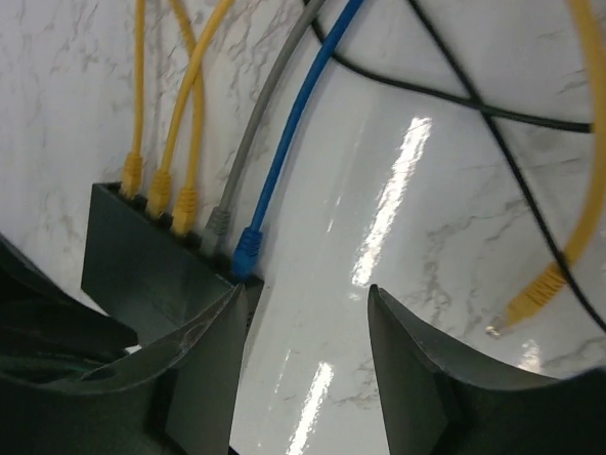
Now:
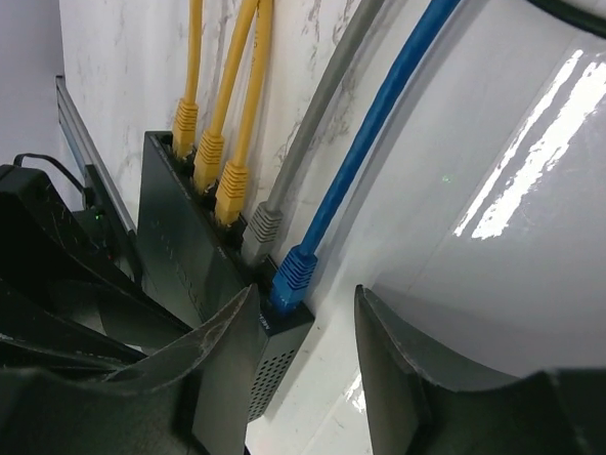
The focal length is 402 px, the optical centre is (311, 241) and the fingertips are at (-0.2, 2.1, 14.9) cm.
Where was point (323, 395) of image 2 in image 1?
[280, 337]
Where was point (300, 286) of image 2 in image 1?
[253, 254]
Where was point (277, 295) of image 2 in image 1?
[238, 265]
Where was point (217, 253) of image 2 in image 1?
[183, 253]
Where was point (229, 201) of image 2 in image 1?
[186, 215]
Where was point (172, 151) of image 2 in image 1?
[121, 194]
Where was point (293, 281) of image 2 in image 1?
[249, 250]
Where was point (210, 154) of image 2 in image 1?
[162, 186]
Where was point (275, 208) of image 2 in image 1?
[225, 209]
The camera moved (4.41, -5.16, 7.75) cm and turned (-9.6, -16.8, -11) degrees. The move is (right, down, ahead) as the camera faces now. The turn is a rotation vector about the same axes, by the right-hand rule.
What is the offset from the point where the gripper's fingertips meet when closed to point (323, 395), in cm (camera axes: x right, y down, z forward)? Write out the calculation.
In image 1: (280, 337)
Lens distortion: small
With the camera's turn undone = (280, 337) rotated by (9.6, 16.8, 11) degrees = (387, 273)
Disparity in y = 273 - 395 = -122 px
Pixels from centre = 273 - 241 = 32 px
Depth = (focal length * move down - pixels from centre * move ahead) / disparity = (402 * (-5.16) - 32 * 7.75) / (-122) = (-2074.32 - 248) / (-122) = -2322.32 / (-122) = 19.0 cm
Right of the camera = (x - centre x) * depth / focal length = (323 - 311) * 19.0 / 402 = 0.6 cm
Down from the camera = (y - centre y) * depth / focal length = (395 - 241) * 19.0 / 402 = 7.3 cm
From the fingertips = (right, down, depth) - fingertips = (0.6, 7.3, 19.0) - (-0.2, 2.1, 14.9) = (0.8, 5.2, 4.1) cm
If I closed now, would that point be between the fingertips? no
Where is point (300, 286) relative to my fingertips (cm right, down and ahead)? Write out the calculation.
In image 1: (253, 254)
Lens distortion: small
With the camera's turn undone = (253, 254) rotated by (9.6, 16.8, 11) degrees = (376, 186)
Disparity in y = 186 - 286 = -100 px
Pixels from centre = 186 - 241 = -55 px
Depth = (focal length * move down - pixels from centre * move ahead) / disparity = (402 * (-5.16) - (-55) * 7.75) / (-100) = (-2074.32 - (-426.25)) / (-100) = -1648.07 / (-100) = 16.5 cm
Right of the camera = (x - centre x) * depth / focal length = (300 - 311) * 16.5 / 402 = -0.5 cm
Down from the camera = (y - centre y) * depth / focal length = (286 - 241) * 16.5 / 402 = 1.8 cm
From the fingertips = (right, down, depth) - fingertips = (-0.5, 1.8, 16.5) - (-0.2, 2.1, 14.9) = (-0.3, -0.3, 1.6) cm
If I closed now, would that point be between the fingertips? maybe
